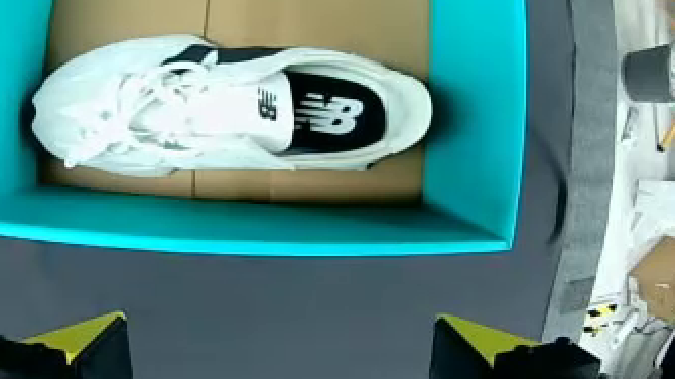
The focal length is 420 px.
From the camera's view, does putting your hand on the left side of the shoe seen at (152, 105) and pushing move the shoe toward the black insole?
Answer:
yes
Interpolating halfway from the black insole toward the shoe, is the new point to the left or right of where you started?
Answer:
left
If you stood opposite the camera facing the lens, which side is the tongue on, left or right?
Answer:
right
